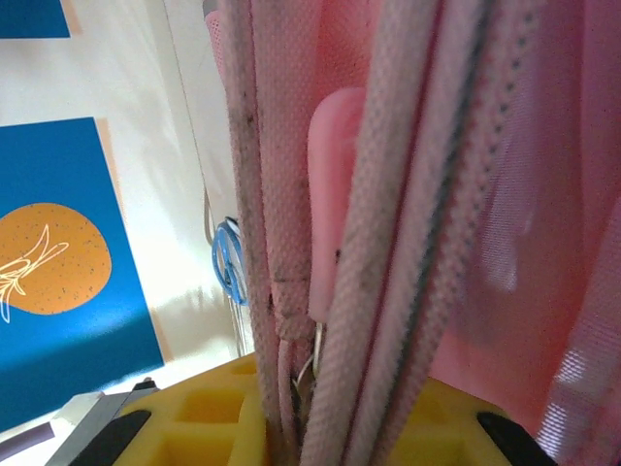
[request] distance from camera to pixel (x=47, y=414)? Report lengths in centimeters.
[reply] roughly 56.9 cm
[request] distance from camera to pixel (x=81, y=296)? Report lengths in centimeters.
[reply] roughly 57.4 cm
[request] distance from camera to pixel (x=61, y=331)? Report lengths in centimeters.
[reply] roughly 56.6 cm
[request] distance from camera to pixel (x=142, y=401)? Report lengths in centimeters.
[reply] roughly 6.8 cm
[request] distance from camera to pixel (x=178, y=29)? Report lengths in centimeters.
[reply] roughly 52.4 cm
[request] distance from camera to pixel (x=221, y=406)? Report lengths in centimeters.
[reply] roughly 7.2 cm
